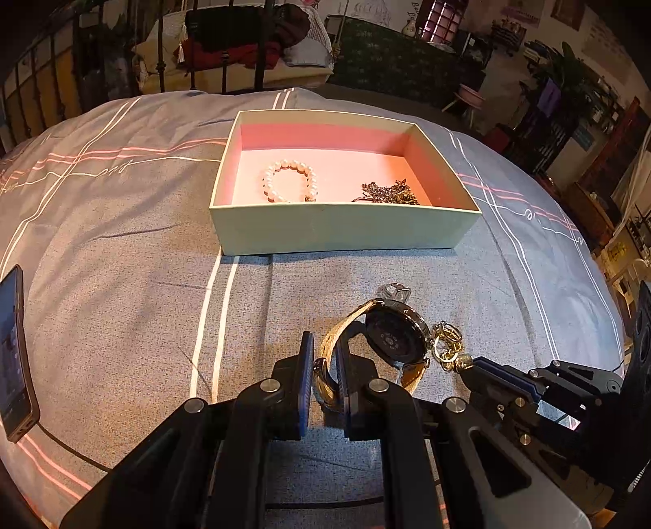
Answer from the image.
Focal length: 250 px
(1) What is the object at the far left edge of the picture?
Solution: A smartphone.
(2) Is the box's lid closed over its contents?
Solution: No, the box is open and you can see inside it.
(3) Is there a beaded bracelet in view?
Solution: Yes, there is.
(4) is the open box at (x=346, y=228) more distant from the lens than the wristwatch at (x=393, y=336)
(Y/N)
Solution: Y
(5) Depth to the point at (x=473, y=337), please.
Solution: Maybe 16.5 cm.
